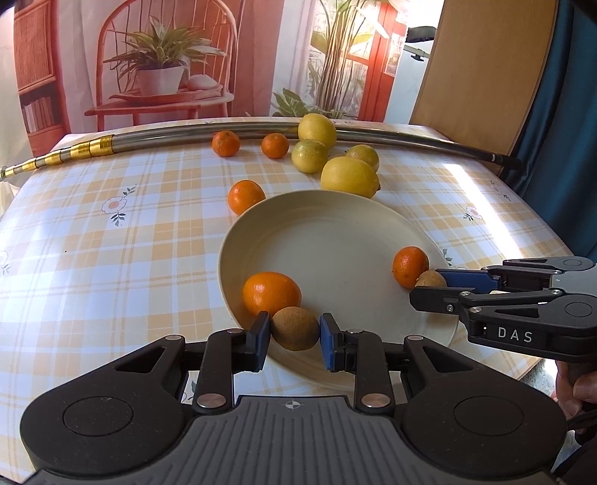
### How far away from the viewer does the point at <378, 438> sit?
4.6 cm

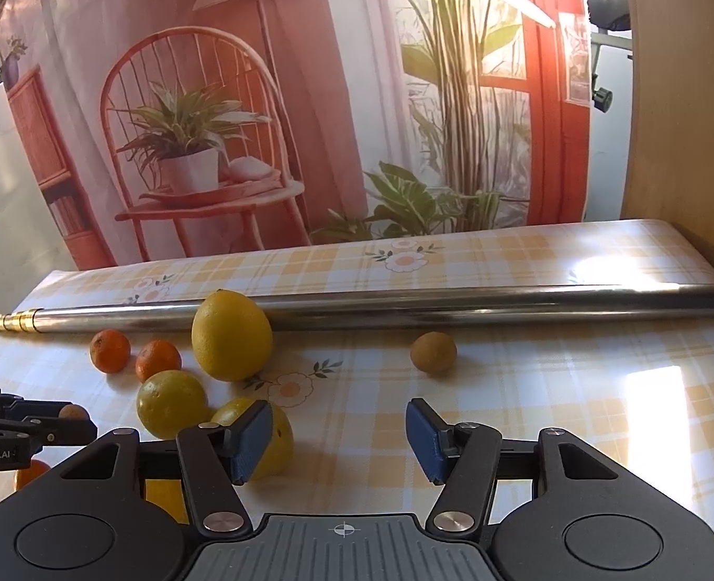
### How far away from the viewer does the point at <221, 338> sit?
23.5 cm

